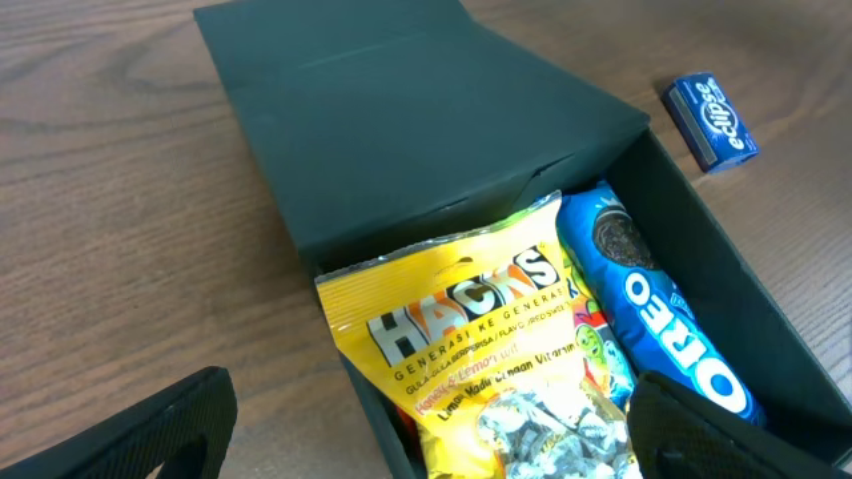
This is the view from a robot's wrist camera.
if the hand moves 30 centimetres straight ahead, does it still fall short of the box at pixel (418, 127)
no
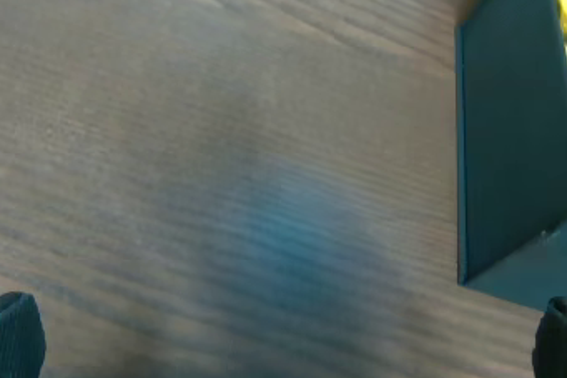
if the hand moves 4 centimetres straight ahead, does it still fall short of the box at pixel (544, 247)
yes
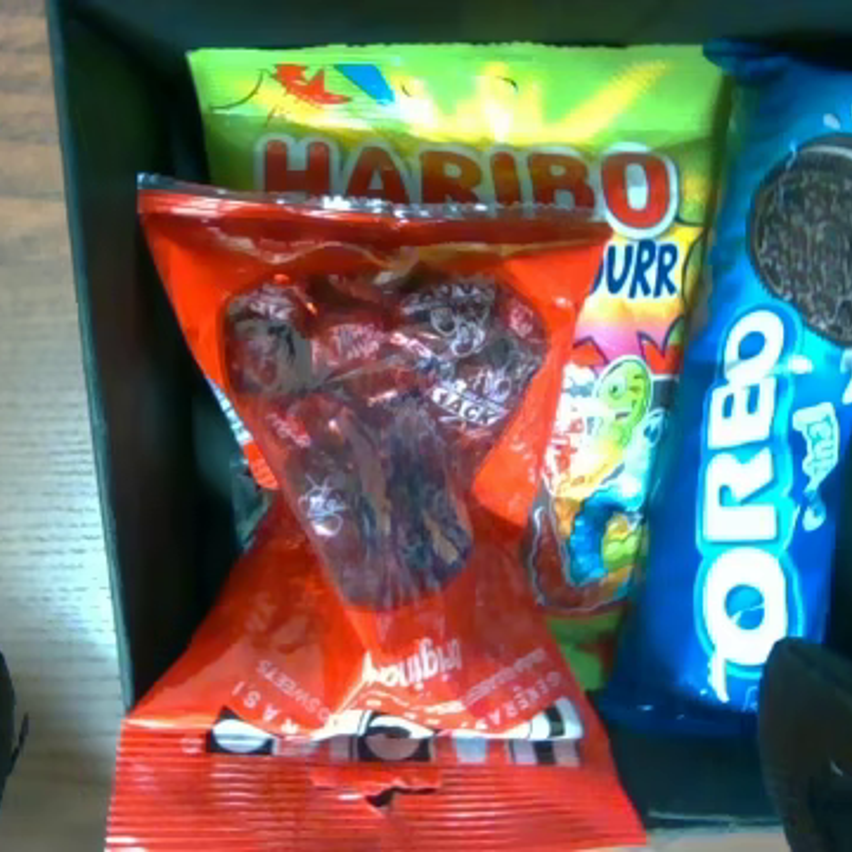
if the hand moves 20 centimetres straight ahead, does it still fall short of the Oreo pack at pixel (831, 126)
no
